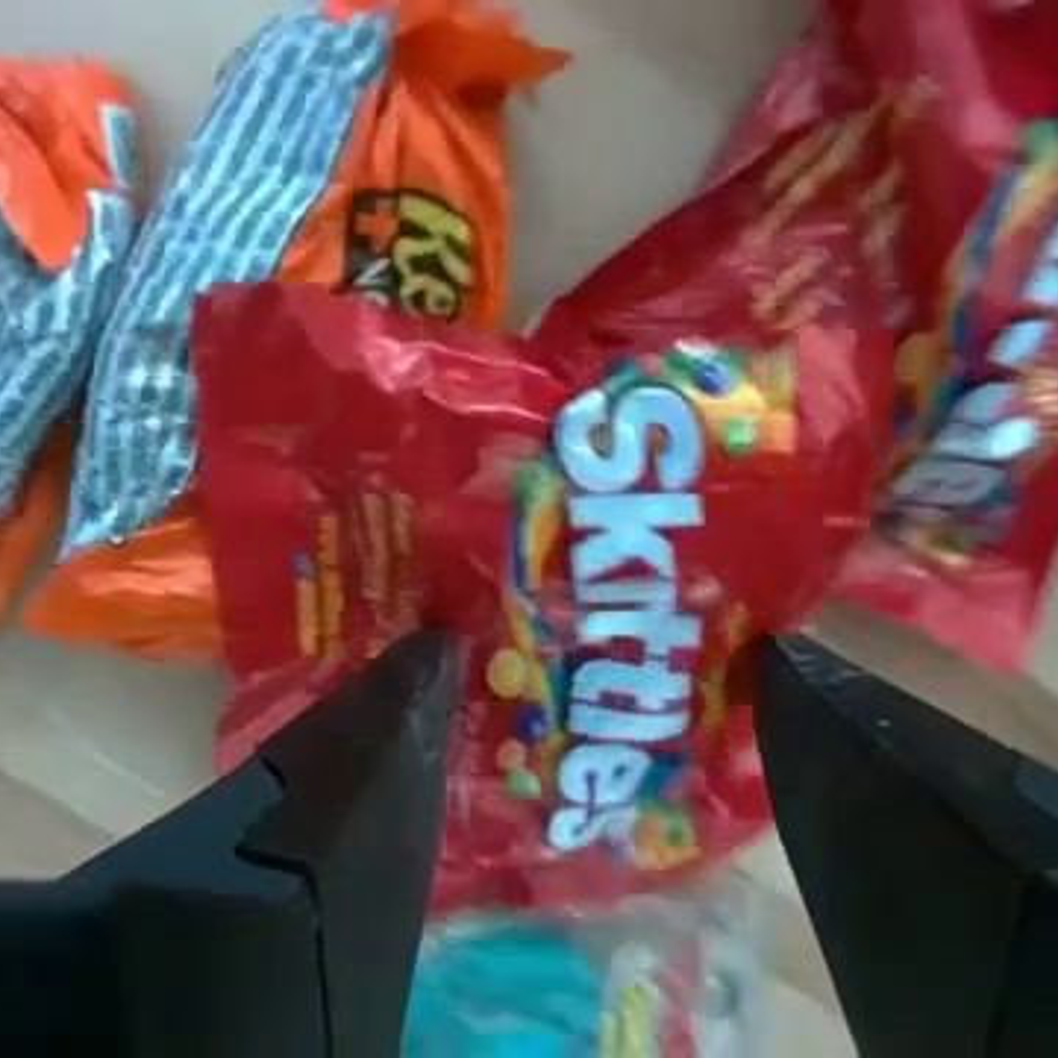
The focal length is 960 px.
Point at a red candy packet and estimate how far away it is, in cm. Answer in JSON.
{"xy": [583, 501], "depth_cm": 9.3}
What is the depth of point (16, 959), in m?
0.035
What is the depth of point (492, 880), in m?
0.115
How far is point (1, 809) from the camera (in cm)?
12.1
